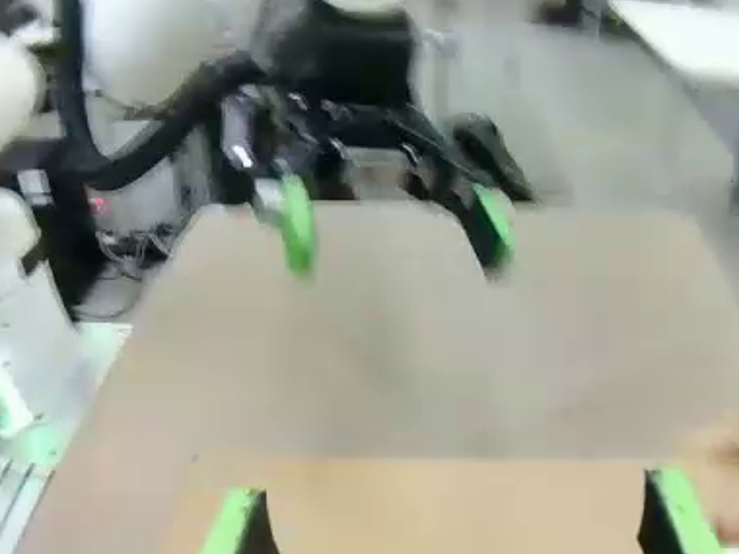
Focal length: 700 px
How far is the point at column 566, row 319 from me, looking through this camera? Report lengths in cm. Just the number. 62.5
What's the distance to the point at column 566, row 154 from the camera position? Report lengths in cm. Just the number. 290.1
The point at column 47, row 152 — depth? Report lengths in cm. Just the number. 204.8
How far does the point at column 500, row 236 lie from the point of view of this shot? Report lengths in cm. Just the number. 30.8
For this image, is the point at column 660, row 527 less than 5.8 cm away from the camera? No
